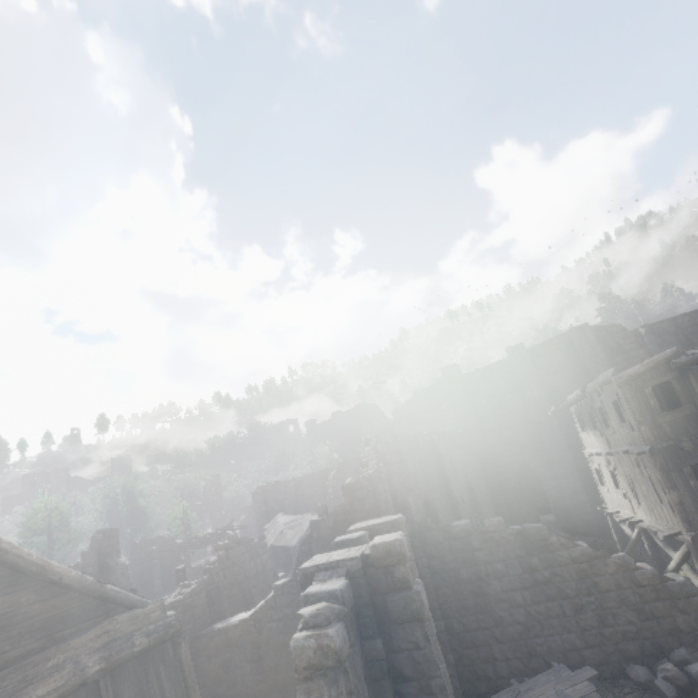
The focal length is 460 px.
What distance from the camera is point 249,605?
2324 centimetres

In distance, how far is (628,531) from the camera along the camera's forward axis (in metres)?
23.5

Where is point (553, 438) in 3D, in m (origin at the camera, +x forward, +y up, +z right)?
(32.44, -5.96, 13.57)

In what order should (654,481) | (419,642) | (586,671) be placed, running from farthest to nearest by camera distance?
(654,481) → (586,671) → (419,642)

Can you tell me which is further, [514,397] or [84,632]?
[514,397]

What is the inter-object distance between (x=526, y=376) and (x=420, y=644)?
27.3 metres

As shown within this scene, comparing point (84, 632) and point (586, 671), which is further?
point (586, 671)

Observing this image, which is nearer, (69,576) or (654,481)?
(69,576)

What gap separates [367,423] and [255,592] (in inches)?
1528

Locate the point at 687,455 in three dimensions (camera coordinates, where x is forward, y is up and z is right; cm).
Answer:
(1717, -368, 1167)

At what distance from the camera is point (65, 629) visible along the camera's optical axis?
8769 mm

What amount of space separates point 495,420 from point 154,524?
52260 mm

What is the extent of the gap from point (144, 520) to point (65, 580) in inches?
2253

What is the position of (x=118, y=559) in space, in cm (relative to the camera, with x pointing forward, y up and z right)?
(2250, -1030, -1135)

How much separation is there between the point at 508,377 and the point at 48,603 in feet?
102

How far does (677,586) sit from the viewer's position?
52.2 ft

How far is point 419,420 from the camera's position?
2699 inches

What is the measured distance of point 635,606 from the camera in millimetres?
16070

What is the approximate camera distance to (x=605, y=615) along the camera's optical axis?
53.1ft

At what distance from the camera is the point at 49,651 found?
8367 mm

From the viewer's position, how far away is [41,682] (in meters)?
8.05

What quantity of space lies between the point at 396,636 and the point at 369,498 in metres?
7.52

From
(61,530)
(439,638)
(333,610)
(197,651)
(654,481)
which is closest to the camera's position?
(333,610)
